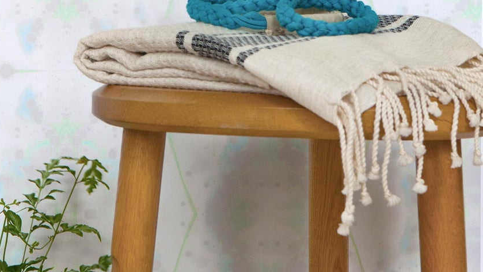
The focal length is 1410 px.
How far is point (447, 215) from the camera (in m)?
1.220
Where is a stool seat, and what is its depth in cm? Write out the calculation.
Position in the image: (234, 113)
Endpoints: (93, 104), (471, 129)
Size in the image = sqrt((471 - 93)**2 + (129 - 104)**2) = 379 px
Real size ~ 32.5 cm
Distance from the camera = focal length * real size / size in the image = 1410 * 32.5 / 379 = 120.9 cm
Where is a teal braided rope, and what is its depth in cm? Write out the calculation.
Position in the image: (284, 9)
Endpoints: (186, 5), (377, 15)
Size in the image = sqrt((377 - 186)**2 + (15 - 5)**2) = 191 px
Real size ~ 17.9 cm
Distance from the camera = focal length * real size / size in the image = 1410 * 17.9 / 191 = 132.1 cm
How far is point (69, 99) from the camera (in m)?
1.566
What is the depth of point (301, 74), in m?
1.165
